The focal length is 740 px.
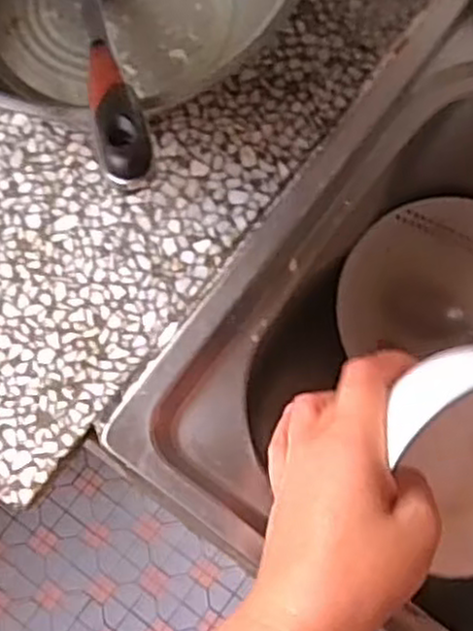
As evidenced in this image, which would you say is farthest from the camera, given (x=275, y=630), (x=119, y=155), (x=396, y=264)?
(x=396, y=264)

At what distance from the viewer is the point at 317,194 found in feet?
1.52

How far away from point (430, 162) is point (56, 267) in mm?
298

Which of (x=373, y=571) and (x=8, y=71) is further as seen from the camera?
(x=8, y=71)

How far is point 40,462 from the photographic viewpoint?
420 millimetres

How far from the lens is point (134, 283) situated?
450 mm

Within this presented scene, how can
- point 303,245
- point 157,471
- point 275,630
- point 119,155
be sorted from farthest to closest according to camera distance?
point 303,245 > point 157,471 > point 119,155 > point 275,630

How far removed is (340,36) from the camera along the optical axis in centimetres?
49.9

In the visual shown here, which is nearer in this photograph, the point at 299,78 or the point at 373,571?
the point at 373,571

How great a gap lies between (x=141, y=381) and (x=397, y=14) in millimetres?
299

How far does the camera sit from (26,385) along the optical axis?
0.43 metres

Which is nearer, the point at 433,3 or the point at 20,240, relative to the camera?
the point at 20,240

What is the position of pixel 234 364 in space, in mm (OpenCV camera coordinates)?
(-1, 30, 446)

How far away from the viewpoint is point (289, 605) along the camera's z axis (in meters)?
0.30

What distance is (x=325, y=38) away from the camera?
19.61 inches

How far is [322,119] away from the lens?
1.588 ft

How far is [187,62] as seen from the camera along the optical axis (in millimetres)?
484

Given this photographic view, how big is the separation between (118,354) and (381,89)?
0.782 feet

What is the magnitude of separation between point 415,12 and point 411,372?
0.907 ft

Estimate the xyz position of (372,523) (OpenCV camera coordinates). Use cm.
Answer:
(5.8, 8.9, 31.3)

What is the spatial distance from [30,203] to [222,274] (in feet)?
0.42

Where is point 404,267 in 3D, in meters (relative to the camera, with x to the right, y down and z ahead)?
(0.140, -0.040, 0.626)

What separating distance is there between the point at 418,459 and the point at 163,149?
0.24 meters
